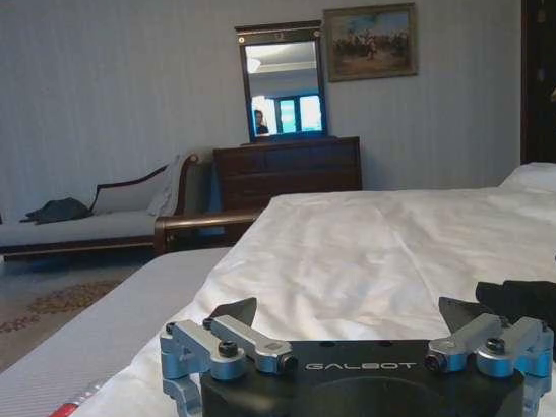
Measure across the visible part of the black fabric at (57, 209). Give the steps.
Actual size ≈ 48.2 cm
Opposite edges: (27, 214), (85, 206)
Size in the image = sqrt((85 - 27)^2 + (214 - 206)^2) = 59 px
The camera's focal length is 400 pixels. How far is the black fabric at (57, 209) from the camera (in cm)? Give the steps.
Distance = focal length * actual size / size in the image = 400 * 48.2 / 59 = 326.8 cm
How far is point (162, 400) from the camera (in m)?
0.358
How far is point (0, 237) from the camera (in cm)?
297.8
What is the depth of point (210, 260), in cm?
152.0
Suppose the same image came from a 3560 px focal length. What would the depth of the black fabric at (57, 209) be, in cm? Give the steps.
Distance = focal length * actual size / size in the image = 3560 * 48.2 / 59 = 2908.3 cm
